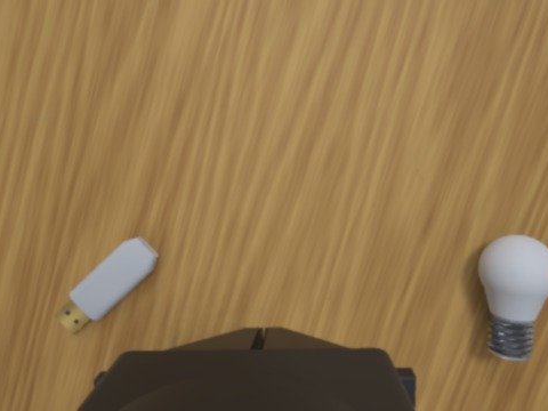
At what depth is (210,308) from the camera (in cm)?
19.5

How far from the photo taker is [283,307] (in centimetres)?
19.3

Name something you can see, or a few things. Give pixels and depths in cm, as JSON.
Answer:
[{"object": "bulb", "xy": [515, 291], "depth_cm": 16.1}, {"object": "plug", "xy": [107, 283], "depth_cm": 18.8}]

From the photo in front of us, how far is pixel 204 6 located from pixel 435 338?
0.18 m

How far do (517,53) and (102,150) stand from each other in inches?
7.11

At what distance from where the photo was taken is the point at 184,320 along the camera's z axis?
19.6cm

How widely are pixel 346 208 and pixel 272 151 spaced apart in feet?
0.13

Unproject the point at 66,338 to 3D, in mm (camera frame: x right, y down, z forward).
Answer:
(-95, 61, 199)

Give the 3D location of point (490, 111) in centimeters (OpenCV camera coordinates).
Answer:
(9.2, -4.0, 17.9)

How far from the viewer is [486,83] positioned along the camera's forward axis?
17.8cm

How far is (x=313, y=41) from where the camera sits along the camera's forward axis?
0.18 m

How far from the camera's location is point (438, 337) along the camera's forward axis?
0.630ft

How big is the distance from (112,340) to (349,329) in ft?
0.36

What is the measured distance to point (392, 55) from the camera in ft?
0.58

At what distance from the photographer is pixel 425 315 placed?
19.1 cm
